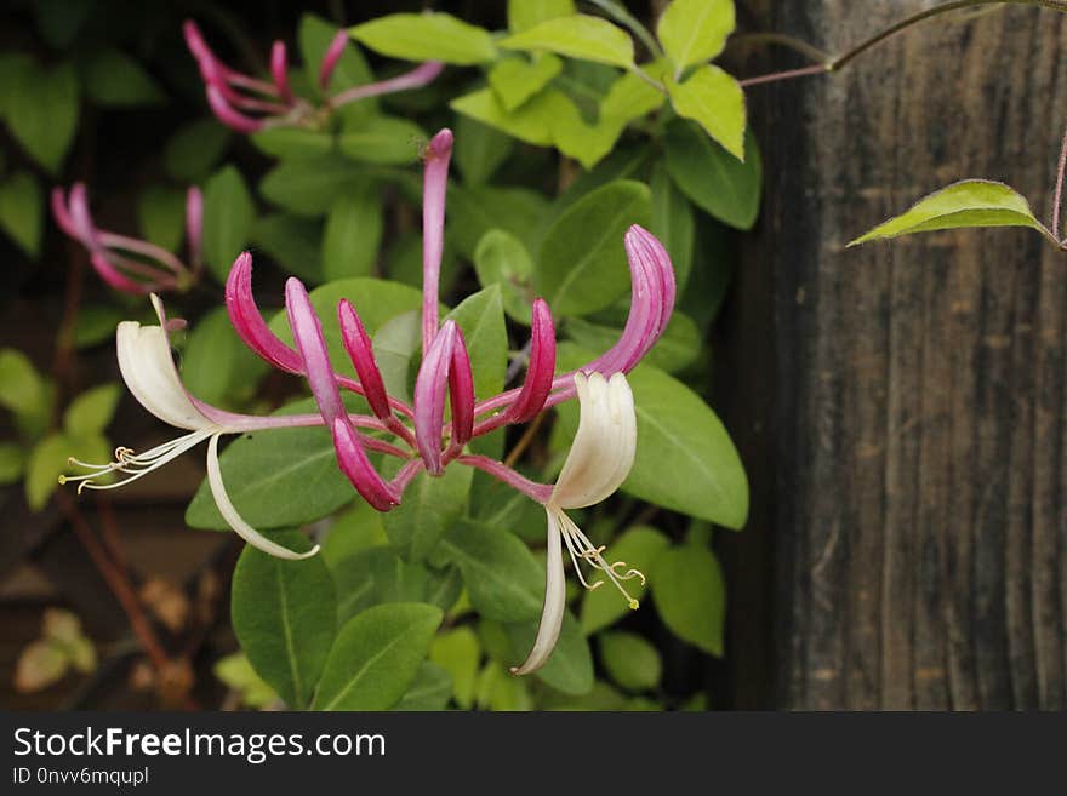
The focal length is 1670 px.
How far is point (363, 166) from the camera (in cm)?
39.7
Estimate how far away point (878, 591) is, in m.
0.312
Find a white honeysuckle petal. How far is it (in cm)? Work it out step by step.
Position in the image: (549, 602)
Opposite edges: (538, 668), (554, 510)
Size in pixels = sqrt((554 - 538)^2 + (668 - 510)^2) = 159 px
Real size: about 2.2 cm
Distance from the camera = focal length * real size / size in pixels = 1670 * 2.2 / 159 = 23.1 cm
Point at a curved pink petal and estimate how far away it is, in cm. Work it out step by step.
Position in the image: (434, 230)
Opposite edges: (424, 351), (441, 131)
Size in pixels = sqrt((441 - 424)^2 + (351 - 131)^2) = 221 px
Real size: about 3.5 cm
Distance from the camera = focal length * real size / size in pixels = 1670 * 3.5 / 221 = 26.4 cm
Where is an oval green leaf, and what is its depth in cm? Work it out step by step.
Position in the image: (960, 211)
Opposite edges: (849, 245), (1028, 204)
Size in pixels = sqrt((1028 - 849)^2 + (245 - 204)^2) = 184 px
Real size: about 2.6 cm
Distance from the camera = focal length * real size / size in pixels = 1670 * 2.6 / 184 = 23.6 cm
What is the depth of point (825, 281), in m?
0.305
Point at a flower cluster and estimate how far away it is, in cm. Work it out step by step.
Position in the image: (429, 396)
Opposite edges: (124, 377), (633, 416)
Size in pixels = sqrt((633 - 124)^2 + (416 - 377)^2) = 510 px
Real size: about 7.3 cm
Distance from the camera = focal length * real size / size in pixels = 1670 * 7.3 / 510 = 23.9 cm
